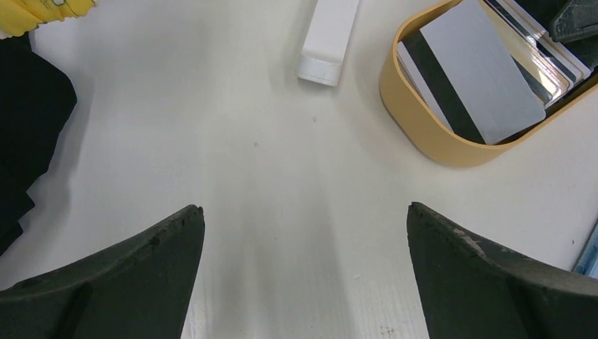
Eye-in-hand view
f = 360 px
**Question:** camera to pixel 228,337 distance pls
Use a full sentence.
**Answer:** Along the camera's viewing axis, pixel 228,337 is 199 mm out.

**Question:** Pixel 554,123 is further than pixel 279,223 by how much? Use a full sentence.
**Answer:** The distance from the camera to pixel 554,123 minus the distance to pixel 279,223 comes out to 34 mm.

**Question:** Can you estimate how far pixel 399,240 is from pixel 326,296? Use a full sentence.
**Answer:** Pixel 399,240 lies at a distance from pixel 326,296 of about 56 mm.

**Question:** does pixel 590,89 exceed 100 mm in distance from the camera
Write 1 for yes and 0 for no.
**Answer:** 1

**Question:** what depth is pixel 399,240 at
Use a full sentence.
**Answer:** From where the picture was taken, pixel 399,240 is about 221 mm away.

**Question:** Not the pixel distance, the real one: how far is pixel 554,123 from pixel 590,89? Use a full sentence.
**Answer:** Between pixel 554,123 and pixel 590,89, the distance is 38 mm.

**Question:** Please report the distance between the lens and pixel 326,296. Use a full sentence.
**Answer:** In this image, the depth of pixel 326,296 is roughly 208 mm.

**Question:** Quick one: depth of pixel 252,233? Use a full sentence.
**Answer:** The camera is separated from pixel 252,233 by 218 mm.

